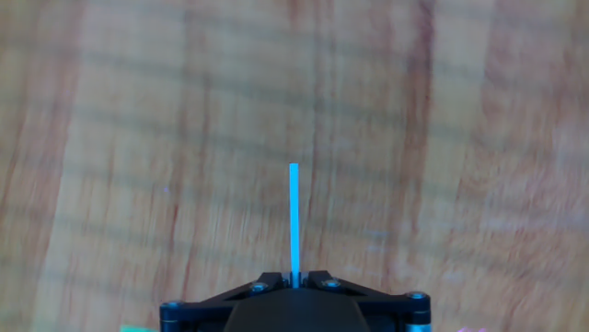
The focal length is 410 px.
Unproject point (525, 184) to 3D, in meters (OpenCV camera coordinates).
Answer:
(0.158, 0.009, 0.291)

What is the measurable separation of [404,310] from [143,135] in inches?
8.89

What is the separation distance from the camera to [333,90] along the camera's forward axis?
0.288 metres

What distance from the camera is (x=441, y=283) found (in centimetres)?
29.7

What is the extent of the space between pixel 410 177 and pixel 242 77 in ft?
0.448

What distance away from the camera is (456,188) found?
0.957ft

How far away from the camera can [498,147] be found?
28.9cm

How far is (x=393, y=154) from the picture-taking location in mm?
291

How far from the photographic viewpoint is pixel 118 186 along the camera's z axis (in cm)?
29.4

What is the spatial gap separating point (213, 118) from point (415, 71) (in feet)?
0.471

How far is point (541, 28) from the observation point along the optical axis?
0.283 meters

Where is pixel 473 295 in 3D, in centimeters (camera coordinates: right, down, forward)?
(12.5, 8.8, 29.7)

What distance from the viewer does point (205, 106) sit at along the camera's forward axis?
0.290 metres

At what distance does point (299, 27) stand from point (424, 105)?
10.2cm

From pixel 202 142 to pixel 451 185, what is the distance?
0.177 metres

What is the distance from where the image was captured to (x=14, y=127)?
29.2 centimetres

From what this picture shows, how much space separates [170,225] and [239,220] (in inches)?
1.93

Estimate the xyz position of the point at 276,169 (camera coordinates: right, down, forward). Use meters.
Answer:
(-0.015, -0.002, 0.293)
